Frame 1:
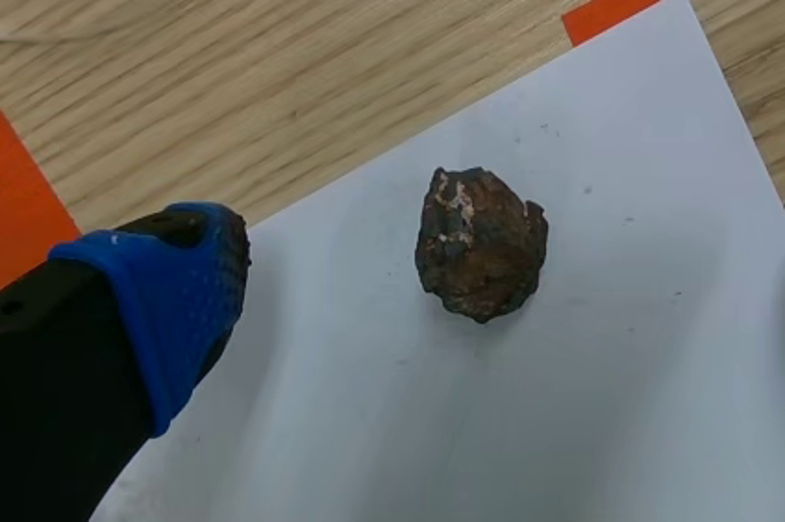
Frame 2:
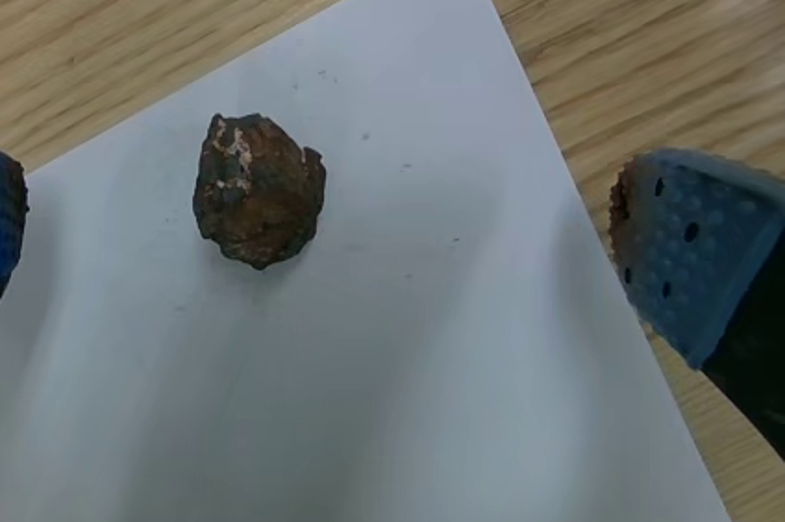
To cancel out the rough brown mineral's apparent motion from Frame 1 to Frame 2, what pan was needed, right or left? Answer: Left
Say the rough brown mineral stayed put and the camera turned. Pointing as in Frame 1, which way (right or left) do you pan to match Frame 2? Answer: Right
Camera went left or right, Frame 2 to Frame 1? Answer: Left
